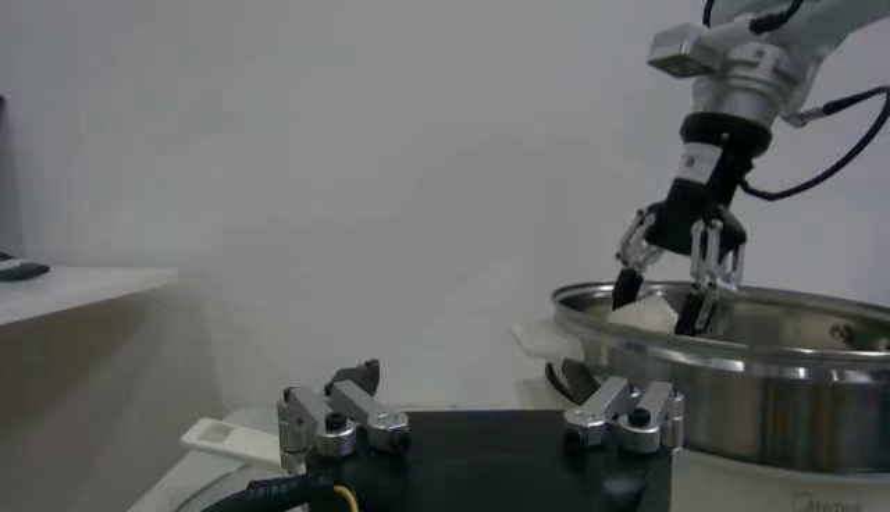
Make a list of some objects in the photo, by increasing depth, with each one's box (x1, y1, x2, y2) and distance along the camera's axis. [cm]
stainless steel pot: [553, 284, 890, 473]; 26.2 cm
white plastic handle: [512, 319, 584, 363]; 36.7 cm
white plastic handle: [181, 419, 281, 469]; 41.6 cm
white shelf: [0, 266, 177, 326]; 48.7 cm

